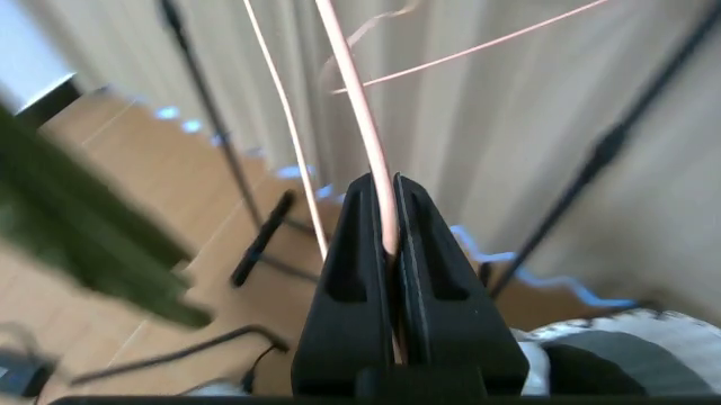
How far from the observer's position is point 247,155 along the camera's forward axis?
138.7cm

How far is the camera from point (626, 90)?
671 millimetres

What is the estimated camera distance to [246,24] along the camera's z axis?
0.845 meters

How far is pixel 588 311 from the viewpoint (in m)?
1.101

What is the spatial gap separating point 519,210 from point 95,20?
139.1 centimetres

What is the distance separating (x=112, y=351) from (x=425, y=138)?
110.1 cm

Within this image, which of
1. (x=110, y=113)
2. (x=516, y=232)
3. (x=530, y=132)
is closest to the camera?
(x=530, y=132)

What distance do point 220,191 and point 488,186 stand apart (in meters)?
0.922

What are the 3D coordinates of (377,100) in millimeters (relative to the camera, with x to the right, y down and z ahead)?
(46, -262, 929)

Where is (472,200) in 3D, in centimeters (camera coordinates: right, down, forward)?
(33.8, -1.0, 110.6)

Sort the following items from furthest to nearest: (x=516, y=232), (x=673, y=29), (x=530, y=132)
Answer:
(x=516, y=232), (x=530, y=132), (x=673, y=29)

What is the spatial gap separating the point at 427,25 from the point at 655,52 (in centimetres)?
38.4

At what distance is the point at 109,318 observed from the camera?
3.697 ft

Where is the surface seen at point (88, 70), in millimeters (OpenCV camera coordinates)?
(-1023, -506, 1365)

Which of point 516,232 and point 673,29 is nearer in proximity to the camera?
point 673,29

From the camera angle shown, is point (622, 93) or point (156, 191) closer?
point (622, 93)

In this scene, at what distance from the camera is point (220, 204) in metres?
1.309

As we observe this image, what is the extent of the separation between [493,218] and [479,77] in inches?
19.91

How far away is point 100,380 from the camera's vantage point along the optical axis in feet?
3.394

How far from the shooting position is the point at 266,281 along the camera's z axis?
116.9cm

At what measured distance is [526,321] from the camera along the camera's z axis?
3.549 feet

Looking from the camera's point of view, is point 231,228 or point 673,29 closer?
point 673,29

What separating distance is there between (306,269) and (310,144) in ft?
1.324
